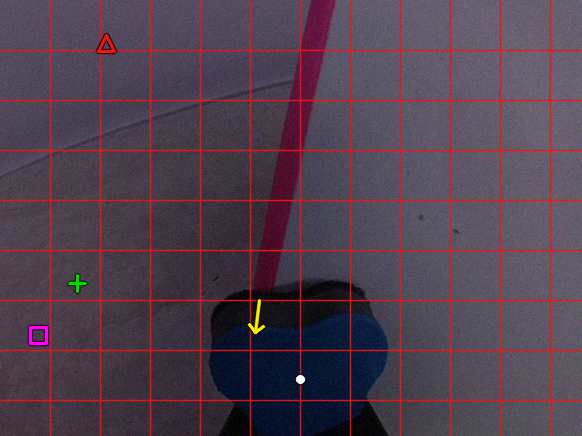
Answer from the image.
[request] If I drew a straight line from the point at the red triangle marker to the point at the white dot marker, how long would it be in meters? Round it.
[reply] about 0.36 m
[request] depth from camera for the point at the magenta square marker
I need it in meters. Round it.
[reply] about 0.18 m
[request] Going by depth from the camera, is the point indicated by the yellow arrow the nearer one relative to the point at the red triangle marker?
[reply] yes
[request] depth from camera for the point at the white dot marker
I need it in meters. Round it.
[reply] about 0.08 m
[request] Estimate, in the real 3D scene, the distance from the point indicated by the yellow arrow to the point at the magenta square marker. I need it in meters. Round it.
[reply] about 0.18 m
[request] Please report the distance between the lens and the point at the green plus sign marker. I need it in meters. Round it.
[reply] about 0.21 m
